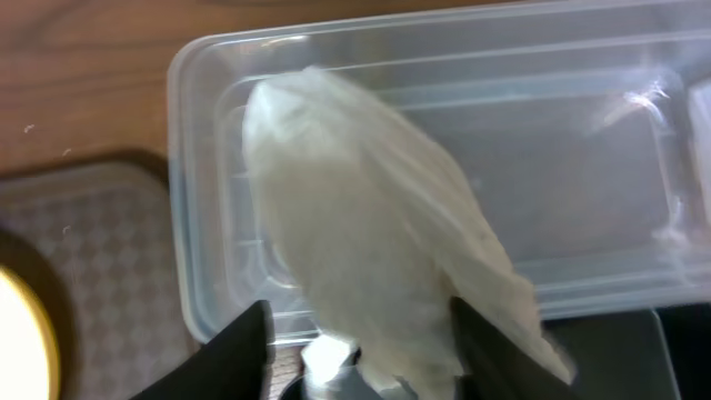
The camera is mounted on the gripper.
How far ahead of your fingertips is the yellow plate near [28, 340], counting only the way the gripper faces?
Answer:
Estimated 98 millimetres.
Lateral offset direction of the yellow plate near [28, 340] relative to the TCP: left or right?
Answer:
Left!
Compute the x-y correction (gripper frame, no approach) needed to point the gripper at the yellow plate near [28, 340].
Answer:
You'd move 209 millimetres left and 107 millimetres down.
